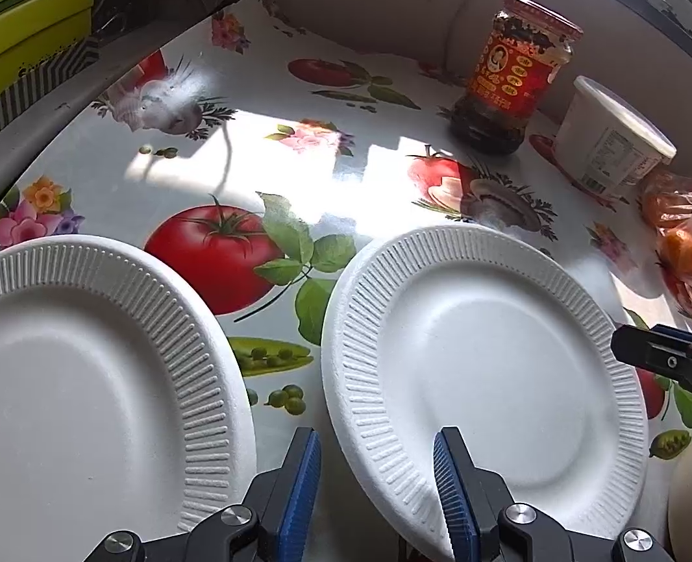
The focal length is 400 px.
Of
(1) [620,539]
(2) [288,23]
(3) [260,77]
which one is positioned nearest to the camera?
(1) [620,539]

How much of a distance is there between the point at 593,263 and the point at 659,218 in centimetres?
15.3

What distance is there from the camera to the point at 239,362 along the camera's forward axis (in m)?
0.15

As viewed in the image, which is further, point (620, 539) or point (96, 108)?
point (96, 108)

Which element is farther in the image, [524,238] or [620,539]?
[524,238]

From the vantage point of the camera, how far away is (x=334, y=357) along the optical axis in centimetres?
13.4

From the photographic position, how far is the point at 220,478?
0.352ft

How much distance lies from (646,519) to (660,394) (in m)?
0.09

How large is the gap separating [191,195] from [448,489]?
0.19 m

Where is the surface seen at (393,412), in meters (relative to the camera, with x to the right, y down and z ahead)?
(0.017, 0.047, 0.136)

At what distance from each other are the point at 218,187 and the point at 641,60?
20.93 inches

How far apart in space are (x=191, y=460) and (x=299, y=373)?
0.06 meters

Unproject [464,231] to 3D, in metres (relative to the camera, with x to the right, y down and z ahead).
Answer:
(0.061, -0.027, 0.203)

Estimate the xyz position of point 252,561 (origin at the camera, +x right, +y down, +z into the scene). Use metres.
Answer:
(-0.020, 0.054, 0.063)

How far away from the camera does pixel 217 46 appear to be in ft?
0.98

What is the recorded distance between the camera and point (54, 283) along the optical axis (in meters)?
0.14

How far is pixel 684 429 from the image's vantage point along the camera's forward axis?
176 millimetres

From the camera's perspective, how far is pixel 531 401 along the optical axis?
161 millimetres

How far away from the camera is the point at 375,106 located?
0.32 meters

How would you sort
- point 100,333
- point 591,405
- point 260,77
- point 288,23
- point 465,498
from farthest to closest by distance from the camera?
point 288,23
point 260,77
point 591,405
point 100,333
point 465,498

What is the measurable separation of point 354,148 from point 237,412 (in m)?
0.20

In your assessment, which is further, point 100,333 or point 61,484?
point 100,333

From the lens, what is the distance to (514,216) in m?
0.26
